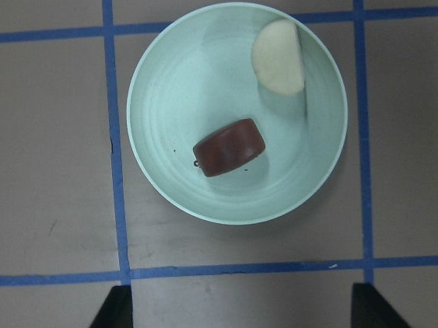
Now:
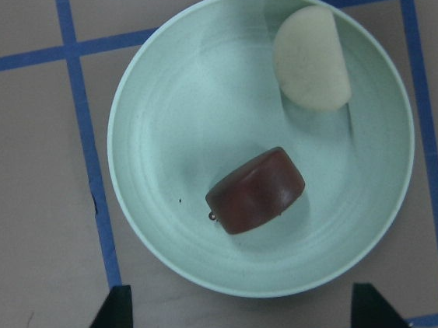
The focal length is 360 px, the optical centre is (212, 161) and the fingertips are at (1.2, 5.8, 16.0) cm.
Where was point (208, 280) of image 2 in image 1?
[188, 208]
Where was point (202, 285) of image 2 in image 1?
[184, 211]
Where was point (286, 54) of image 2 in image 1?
[260, 51]
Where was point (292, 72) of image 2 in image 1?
[264, 65]
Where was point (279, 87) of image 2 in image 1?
[255, 75]
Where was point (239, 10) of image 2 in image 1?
[233, 16]
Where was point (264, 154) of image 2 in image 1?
[238, 121]
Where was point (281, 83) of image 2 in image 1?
[255, 71]
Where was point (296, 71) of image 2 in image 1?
[266, 64]
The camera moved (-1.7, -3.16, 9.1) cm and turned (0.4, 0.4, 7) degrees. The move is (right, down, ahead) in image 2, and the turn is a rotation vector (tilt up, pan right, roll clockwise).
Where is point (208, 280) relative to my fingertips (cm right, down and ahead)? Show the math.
Match in image 1: (188, 208)
Lens distortion: small
With the camera's turn undone = (188, 208) rotated by (-0.4, -0.4, -7) degrees = (192, 213)
Parallax in y = 213 - 280 = -67 px
Pixels from centre = 213 - 161 = 52 px
Depth = (focal length × move down - pixels from centre × move ahead) / parallax = (360 × (-3.16) - 52 × 9.1) / (-67) = (-1137.6 - 473.2) / (-67) = -1610.8 / (-67) = 24.0 cm
Right of the camera = (x - centre x) × depth / focal length = (208 - 212) × 24.0 / 360 = -0.3 cm
Down from the camera = (y - centre y) × depth / focal length = (280 - 161) × 24.0 / 360 = 7.9 cm
Offset = (right, down, depth) - fingertips = (-0.3, 7.9, 24.0) - (1.2, 5.8, 16.0) = (-1.5, 2.1, 8.0) cm
Between the fingers? no
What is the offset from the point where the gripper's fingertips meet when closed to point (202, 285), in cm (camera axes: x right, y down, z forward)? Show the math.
Match in image 1: (184, 211)
Lens distortion: small
With the camera's turn undone = (184, 211) rotated by (-0.4, -0.4, -7) degrees = (188, 217)
Parallax in y = 217 - 285 = -68 px
Pixels from centre = 217 - 161 = 56 px
Depth = (focal length × move down - pixels from centre × move ahead) / parallax = (360 × (-3.16) - 56 × 9.1) / (-68) = (-1137.6 - 509.6) / (-68) = -1647.2 / (-68) = 24.2 cm
Right of the camera = (x - centre x) × depth / focal length = (202 - 212) × 24.2 / 360 = -0.7 cm
Down from the camera = (y - centre y) × depth / focal length = (285 - 161) × 24.2 / 360 = 8.3 cm
Offset = (right, down, depth) - fingertips = (-0.7, 8.3, 24.2) - (1.2, 5.8, 16.0) = (-1.9, 2.5, 8.2) cm
Between the fingers? no
